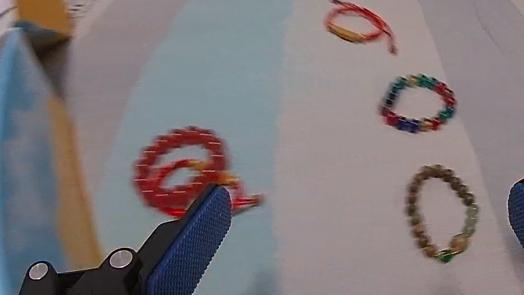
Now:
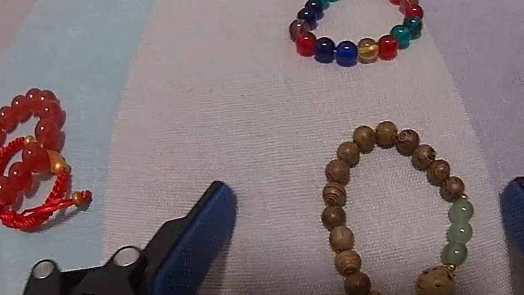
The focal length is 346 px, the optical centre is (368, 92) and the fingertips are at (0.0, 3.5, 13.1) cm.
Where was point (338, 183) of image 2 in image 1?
[412, 193]
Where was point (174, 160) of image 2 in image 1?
[319, 180]
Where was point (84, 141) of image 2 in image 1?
[249, 165]
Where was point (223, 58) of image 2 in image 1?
[339, 121]
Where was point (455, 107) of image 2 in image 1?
[473, 160]
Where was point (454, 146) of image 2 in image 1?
[472, 180]
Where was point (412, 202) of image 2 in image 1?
[449, 204]
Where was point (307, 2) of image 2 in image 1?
[387, 90]
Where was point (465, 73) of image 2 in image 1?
[480, 140]
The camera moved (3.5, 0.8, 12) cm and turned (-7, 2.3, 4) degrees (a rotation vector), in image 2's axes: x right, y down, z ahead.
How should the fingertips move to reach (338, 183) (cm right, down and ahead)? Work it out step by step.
In image 1: (412, 193)
Lens distortion: too large to triangulate
Estimated depth ≈ 11.3 cm
Right of the camera = (x − centre x) × depth ÷ focal length = (338 − 368) × 11.3 ÷ 346 = -1.0 cm
Down from the camera = (y − centre y) × depth ÷ focal length = (183 − 92) × 11.3 ÷ 346 = 3.0 cm
From the fingertips = (right, down, depth) − fingertips = (-1.0, 3.0, 11.3) − (0.0, 3.5, 13.1) = (-1.0, -0.5, -1.8) cm
Between the fingers? yes
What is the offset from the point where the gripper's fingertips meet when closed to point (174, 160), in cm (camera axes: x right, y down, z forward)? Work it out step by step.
In image 1: (319, 180)
Lens distortion: too large to triangulate
Estimated depth ≈ 11.7 cm
Right of the camera ≈ -7.5 cm
Down from the camera ≈ 2.6 cm
From the fingertips = (right, down, depth) − fingertips = (-7.5, 2.6, 11.7) − (0.0, 3.5, 13.1) = (-7.5, -0.9, -1.4) cm
Between the fingers? no
